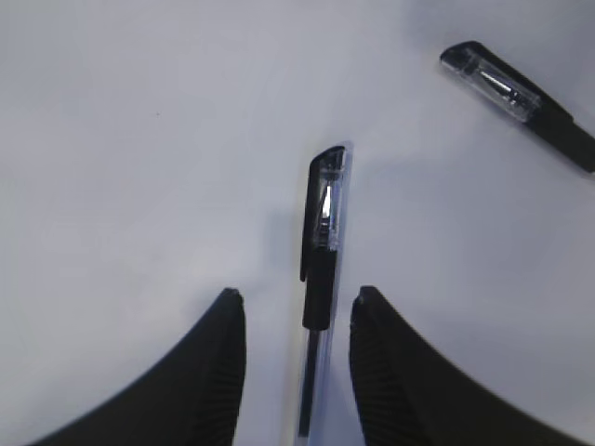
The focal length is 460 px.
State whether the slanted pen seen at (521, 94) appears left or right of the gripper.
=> right
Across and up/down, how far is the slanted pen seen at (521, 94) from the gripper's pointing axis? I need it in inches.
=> 3.2 in to the right and 1.6 in up
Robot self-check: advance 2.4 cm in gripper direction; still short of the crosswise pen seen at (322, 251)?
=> yes
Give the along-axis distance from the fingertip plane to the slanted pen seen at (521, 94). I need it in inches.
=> 2.5 in
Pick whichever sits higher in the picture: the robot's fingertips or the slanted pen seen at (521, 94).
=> the slanted pen seen at (521, 94)
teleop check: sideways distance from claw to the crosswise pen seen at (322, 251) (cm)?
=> 1.1 cm to the right
